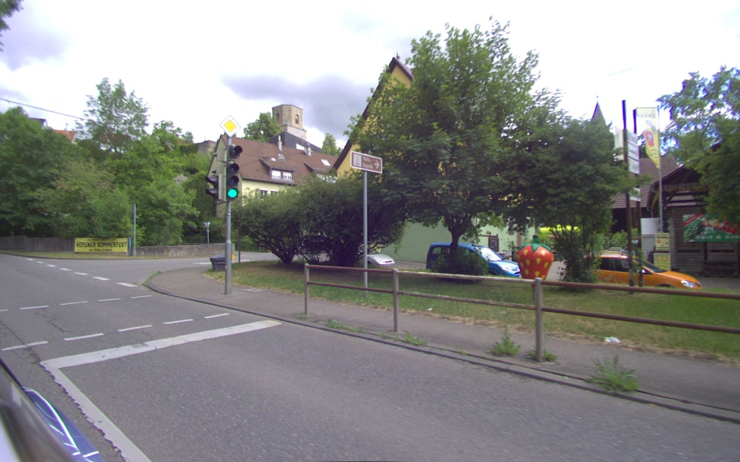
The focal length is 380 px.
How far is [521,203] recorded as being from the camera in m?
10.8

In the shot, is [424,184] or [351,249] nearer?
[424,184]

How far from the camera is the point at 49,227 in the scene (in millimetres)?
33355

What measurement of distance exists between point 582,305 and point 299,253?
1096 cm

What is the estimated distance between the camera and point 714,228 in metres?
18.1

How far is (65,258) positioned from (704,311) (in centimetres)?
3362

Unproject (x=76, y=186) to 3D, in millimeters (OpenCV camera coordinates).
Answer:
(-21336, -3088, 28526)

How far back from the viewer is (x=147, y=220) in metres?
32.5

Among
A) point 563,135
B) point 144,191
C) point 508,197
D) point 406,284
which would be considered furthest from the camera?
point 144,191

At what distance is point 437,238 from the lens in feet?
81.8

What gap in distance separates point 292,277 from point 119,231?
68.2ft

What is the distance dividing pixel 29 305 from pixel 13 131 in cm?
3584

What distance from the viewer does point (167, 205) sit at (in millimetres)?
32290

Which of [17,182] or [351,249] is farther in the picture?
[17,182]

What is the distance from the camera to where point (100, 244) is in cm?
2813

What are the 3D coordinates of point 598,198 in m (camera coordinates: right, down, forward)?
(5.11, -0.67, 8.39)

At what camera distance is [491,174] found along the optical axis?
1031 cm

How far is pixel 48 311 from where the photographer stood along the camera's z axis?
8.35m

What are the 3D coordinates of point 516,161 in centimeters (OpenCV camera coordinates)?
(377, -164, 951)

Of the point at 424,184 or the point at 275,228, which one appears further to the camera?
the point at 275,228

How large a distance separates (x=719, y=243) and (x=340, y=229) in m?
18.3

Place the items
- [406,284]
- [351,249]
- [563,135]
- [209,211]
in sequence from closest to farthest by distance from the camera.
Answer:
1. [563,135]
2. [406,284]
3. [351,249]
4. [209,211]

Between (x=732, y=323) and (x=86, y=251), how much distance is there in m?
34.2
